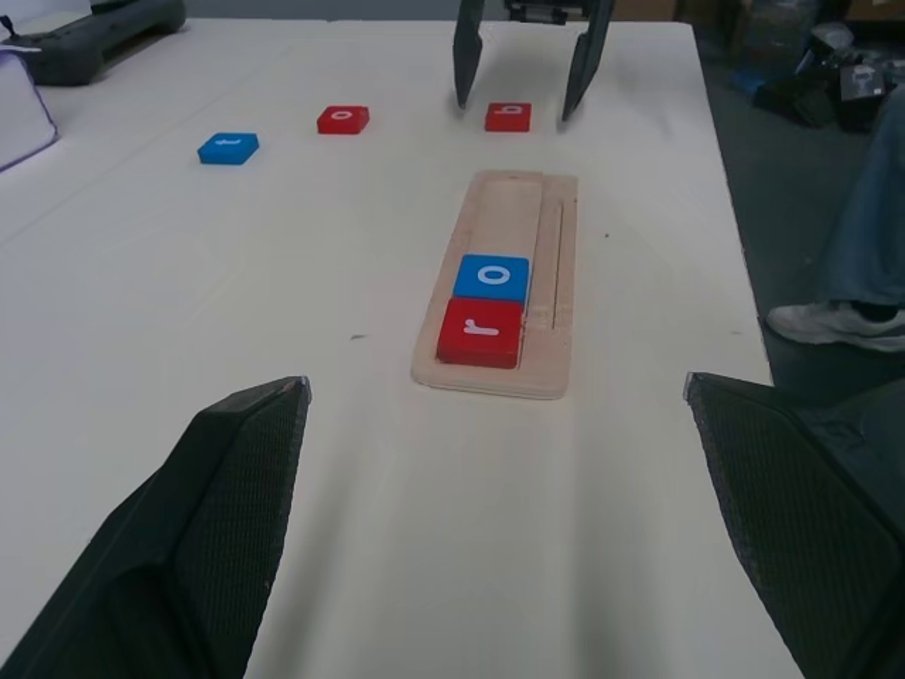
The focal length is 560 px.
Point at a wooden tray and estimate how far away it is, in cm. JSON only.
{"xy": [516, 212], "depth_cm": 33.5}
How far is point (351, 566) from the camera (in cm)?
18.3
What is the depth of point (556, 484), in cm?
20.3
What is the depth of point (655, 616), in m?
0.167
